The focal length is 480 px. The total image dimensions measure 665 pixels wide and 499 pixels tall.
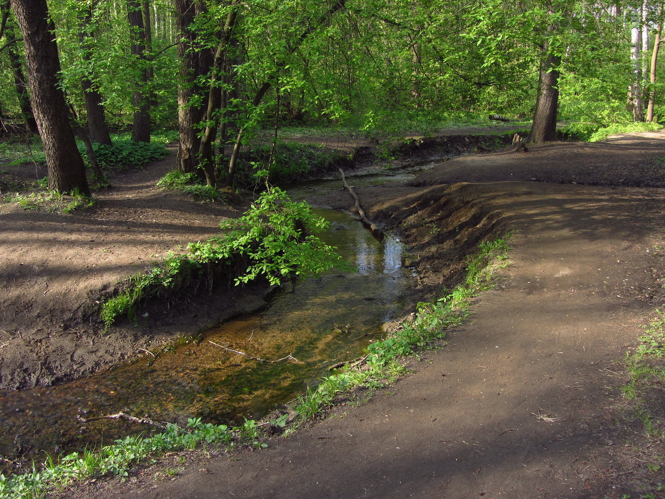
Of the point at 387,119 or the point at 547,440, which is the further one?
the point at 387,119

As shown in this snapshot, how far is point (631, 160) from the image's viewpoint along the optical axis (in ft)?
45.6

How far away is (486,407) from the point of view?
4280mm

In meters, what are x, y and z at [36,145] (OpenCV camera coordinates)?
(-10.27, -3.63, 16.67)

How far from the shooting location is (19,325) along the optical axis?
22.2 ft

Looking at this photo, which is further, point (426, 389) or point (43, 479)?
point (426, 389)

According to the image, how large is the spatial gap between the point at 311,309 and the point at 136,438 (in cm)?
388

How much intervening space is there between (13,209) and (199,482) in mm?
7741

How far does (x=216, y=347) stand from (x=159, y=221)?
11.7 ft

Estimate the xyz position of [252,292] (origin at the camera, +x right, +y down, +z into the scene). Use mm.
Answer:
(-1463, 784, 8775)

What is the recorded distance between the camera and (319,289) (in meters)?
9.22

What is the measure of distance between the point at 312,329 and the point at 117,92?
15.6ft

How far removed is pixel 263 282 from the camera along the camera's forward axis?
918 centimetres

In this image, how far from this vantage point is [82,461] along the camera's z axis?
149 inches

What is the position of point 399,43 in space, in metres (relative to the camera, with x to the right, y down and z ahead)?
(1.26, -3.84, 8.95)

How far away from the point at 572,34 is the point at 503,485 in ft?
22.1

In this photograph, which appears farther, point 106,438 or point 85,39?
point 85,39

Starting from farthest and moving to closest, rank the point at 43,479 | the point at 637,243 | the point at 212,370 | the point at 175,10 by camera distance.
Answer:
the point at 175,10, the point at 637,243, the point at 212,370, the point at 43,479

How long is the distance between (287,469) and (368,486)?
2.20 feet

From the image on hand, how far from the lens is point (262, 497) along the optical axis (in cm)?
339

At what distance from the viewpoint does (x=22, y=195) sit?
991 centimetres

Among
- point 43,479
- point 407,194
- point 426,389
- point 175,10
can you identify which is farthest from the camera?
point 407,194

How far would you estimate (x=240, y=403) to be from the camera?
19.1ft
